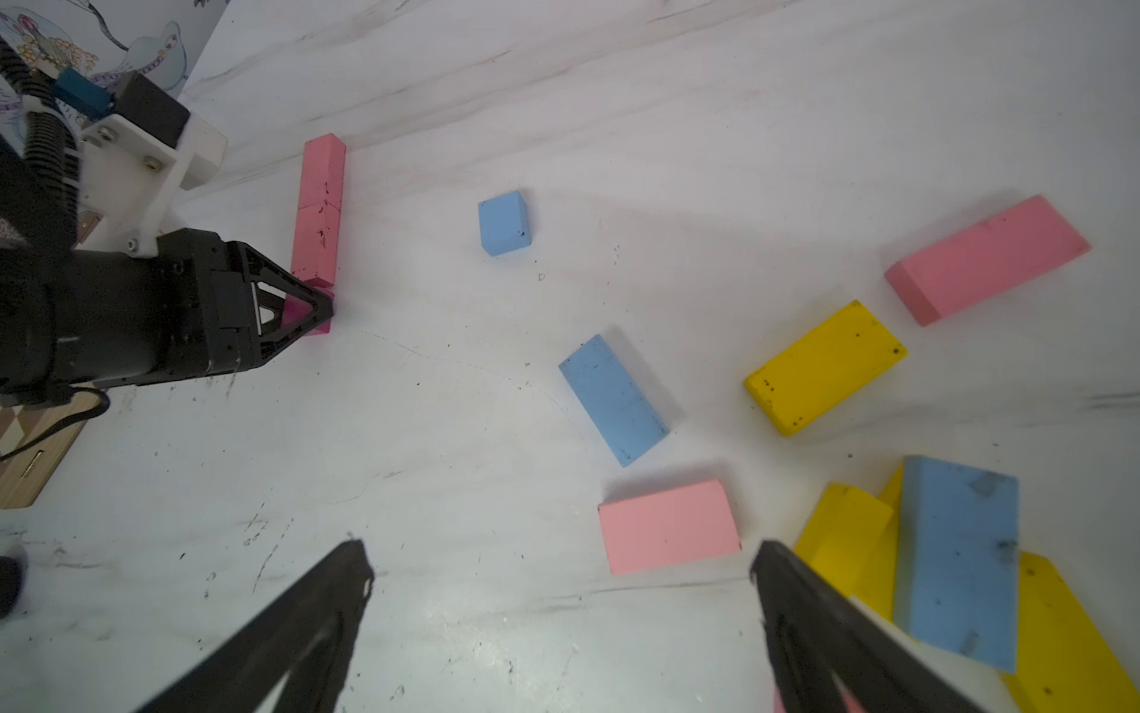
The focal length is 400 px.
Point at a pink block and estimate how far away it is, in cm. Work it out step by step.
Pixel: (674, 526)
Opposite edges: (604, 542), (731, 514)
Apparent size = √((731 − 604)² + (542 − 514)²) = 130 px
Real size ≈ 6.0 cm
Distance = focal length × real size / apparent size = 400 × 6.0 / 130 = 18.5 cm
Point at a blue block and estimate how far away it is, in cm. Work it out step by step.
Pixel: (631, 426)
Opposite edges: (576, 350), (646, 450)
Apparent size = √((646 − 576)² + (450 − 350)²) = 122 px
Real size ≈ 6.0 cm
Distance = focal length × real size / apparent size = 400 × 6.0 / 122 = 19.7 cm
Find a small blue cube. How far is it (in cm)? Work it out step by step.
Pixel: (504, 231)
Opposite edges: (495, 198), (511, 250)
Apparent size = √((511 − 495)² + (250 − 198)²) = 54 px
Real size ≈ 3.4 cm
Distance = focal length × real size / apparent size = 400 × 3.4 / 54 = 25.2 cm
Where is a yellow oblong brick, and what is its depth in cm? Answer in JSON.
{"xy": [849, 350], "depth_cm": 18.0}
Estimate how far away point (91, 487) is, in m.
0.33
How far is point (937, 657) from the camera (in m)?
0.16
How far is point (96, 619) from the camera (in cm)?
29.1
